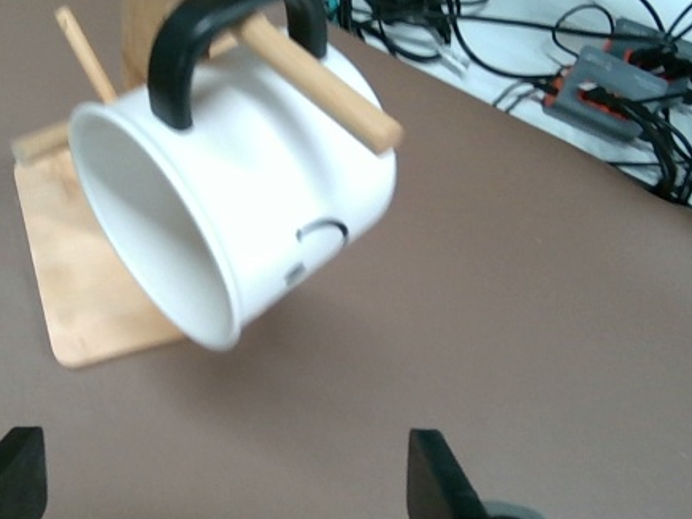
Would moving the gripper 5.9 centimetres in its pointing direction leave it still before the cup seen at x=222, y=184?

Nope.

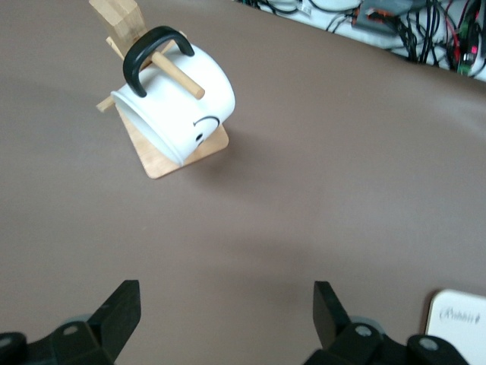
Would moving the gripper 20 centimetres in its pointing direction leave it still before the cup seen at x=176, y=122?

Nope.

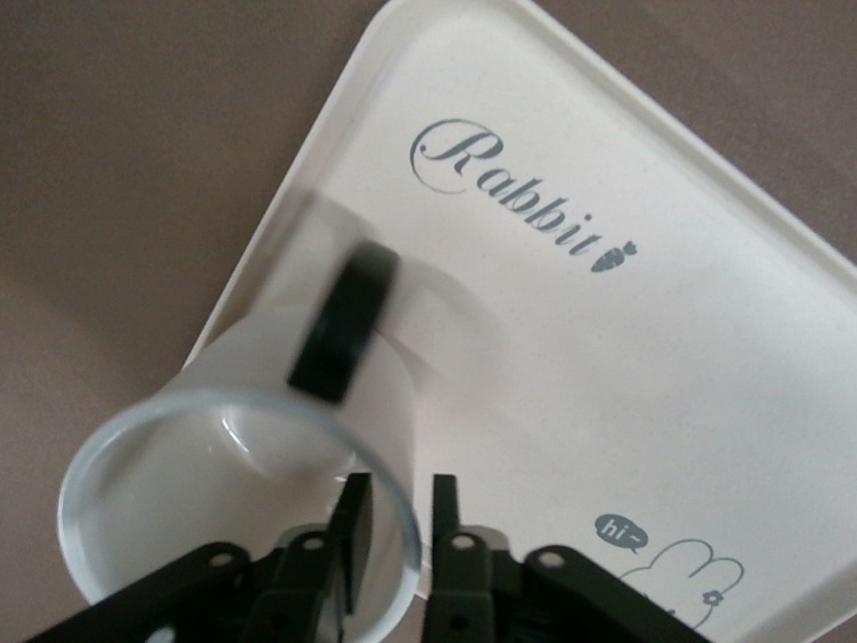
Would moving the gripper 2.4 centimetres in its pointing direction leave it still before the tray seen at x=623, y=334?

Yep.

